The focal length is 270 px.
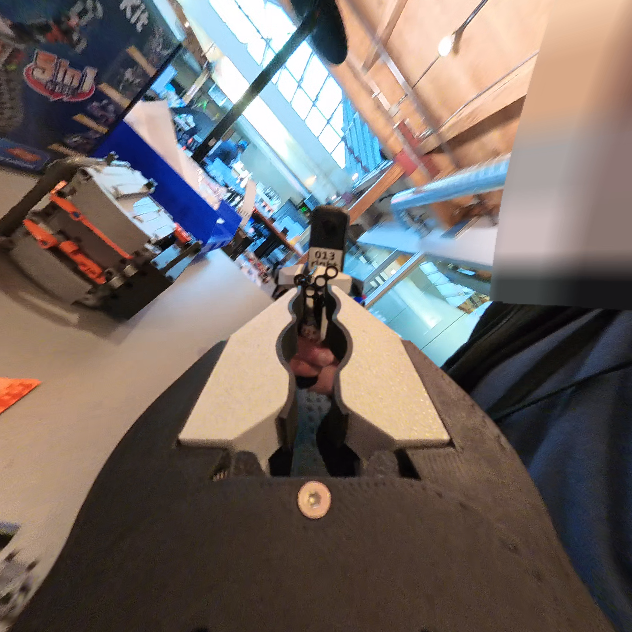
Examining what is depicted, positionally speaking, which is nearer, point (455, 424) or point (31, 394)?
point (455, 424)

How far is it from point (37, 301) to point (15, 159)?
0.199m

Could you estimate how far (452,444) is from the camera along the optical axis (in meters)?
0.062

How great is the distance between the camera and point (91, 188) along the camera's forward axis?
0.188 m

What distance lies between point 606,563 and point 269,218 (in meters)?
3.084

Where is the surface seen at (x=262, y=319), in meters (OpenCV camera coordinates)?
(-0.021, 0.001, 0.105)

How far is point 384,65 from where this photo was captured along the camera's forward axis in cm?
339.3

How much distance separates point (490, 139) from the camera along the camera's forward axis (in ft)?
9.899

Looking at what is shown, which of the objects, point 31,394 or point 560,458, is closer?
point 31,394

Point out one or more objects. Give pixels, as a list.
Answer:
- tiny black T-shaped connector (320,281)

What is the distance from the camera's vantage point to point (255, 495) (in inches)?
1.96

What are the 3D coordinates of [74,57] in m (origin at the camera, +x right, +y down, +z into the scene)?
(-0.219, -0.234, 0.241)

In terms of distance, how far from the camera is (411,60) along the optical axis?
3114 mm

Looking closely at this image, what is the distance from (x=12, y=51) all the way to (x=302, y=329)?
0.319 metres

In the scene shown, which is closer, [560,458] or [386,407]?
[386,407]

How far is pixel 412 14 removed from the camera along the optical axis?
8.862 feet

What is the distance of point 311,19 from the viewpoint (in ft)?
3.933

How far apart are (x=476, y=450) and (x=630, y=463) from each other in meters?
0.208
